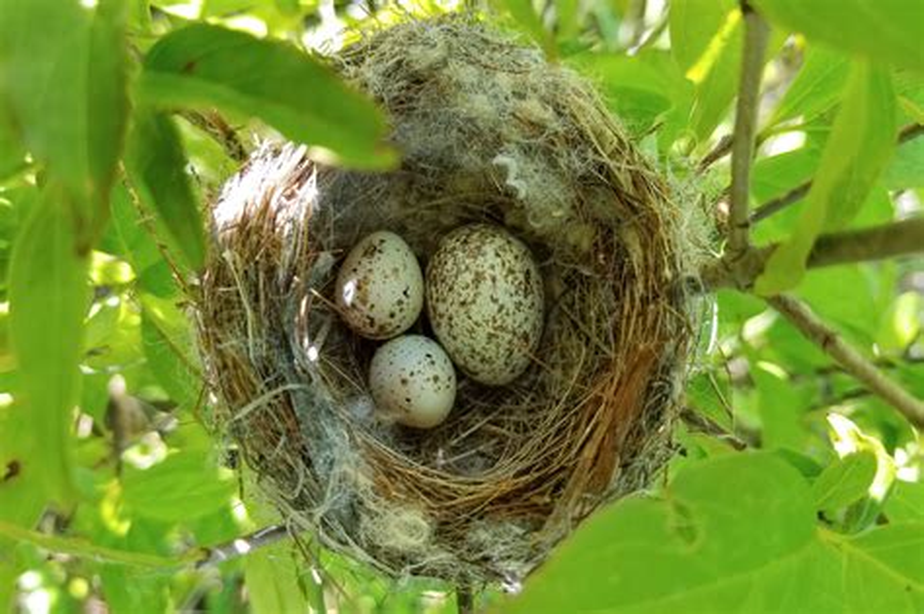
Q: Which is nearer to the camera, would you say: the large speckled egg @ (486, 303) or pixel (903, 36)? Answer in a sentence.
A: Of the large speckled egg @ (486, 303) and pixel (903, 36), the one in front from the camera's view is pixel (903, 36).
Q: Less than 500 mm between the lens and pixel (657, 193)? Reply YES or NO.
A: YES
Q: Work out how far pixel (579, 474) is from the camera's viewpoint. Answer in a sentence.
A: Pixel (579, 474) appears at a camera distance of 205 mm.
